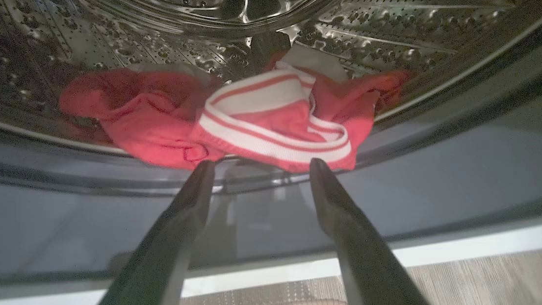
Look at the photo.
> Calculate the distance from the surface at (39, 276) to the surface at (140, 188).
~7.7 cm.
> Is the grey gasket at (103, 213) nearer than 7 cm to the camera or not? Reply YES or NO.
NO.
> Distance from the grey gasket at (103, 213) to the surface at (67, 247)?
~2.8 cm.
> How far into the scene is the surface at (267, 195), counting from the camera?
~16.9 cm.
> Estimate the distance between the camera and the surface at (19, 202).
~14.6 cm.
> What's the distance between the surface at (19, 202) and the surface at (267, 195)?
~16.0 cm.
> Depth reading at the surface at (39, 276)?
~13.7 cm.
